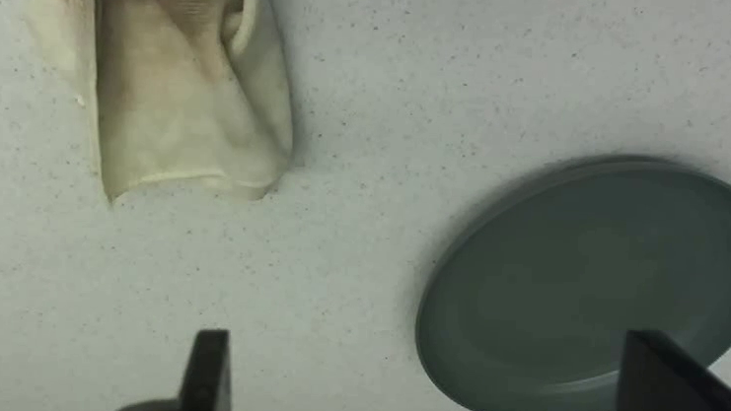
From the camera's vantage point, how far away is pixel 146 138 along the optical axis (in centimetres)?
43.1

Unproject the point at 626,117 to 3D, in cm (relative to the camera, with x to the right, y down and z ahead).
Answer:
(16.6, -5.5, 49.3)

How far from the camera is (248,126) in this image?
43.4cm

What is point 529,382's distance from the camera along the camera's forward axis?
2.033 ft

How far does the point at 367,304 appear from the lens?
1.845 feet

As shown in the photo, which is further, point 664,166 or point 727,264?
point 727,264

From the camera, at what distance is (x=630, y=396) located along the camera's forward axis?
16.0 centimetres

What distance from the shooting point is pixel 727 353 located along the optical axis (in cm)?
64.4

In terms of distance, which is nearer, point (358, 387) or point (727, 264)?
point (727, 264)

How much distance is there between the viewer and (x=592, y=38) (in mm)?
457

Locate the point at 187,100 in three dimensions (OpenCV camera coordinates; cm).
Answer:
(-10.4, -6.2, 41.9)

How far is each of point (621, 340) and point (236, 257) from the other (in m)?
0.318

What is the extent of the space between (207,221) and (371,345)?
18.0 centimetres

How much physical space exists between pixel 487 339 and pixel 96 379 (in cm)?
32.3

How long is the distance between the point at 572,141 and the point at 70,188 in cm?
33.4

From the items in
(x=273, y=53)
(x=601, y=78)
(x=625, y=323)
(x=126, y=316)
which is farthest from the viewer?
(x=625, y=323)

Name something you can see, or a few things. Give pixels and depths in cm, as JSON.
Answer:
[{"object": "cloth", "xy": [182, 91], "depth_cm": 41.7}]

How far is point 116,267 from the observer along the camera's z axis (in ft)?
1.675
